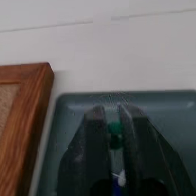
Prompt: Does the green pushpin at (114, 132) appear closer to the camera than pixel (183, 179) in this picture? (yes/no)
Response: No.

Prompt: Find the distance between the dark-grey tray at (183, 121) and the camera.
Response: 14.1 cm.

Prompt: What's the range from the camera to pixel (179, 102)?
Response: 14.6 cm.

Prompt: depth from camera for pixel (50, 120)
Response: 15.3 cm.

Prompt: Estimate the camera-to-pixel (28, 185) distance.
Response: 12.7 cm.

